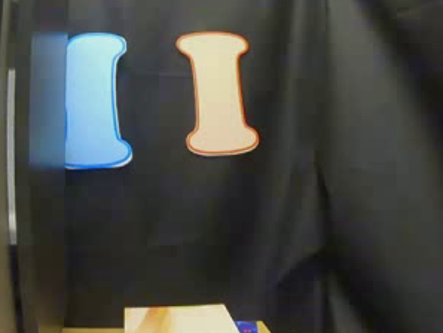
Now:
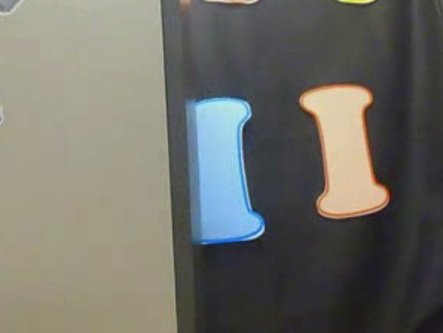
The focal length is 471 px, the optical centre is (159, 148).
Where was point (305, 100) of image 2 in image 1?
[182, 43]
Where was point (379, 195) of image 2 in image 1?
[249, 137]
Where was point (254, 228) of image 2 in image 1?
[122, 155]
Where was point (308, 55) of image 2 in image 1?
[190, 4]
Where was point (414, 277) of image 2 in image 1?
[284, 222]
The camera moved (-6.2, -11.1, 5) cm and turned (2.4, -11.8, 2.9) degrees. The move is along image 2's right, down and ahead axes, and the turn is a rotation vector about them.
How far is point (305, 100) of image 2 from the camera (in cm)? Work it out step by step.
Match in image 1: (182, 43)
Lens distortion: too large to triangulate
Depth by eye ≈ 93.0 cm
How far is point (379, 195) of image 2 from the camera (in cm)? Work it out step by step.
Match in image 1: (249, 137)
Lens distortion: too large to triangulate
Depth by eye ≈ 91.8 cm
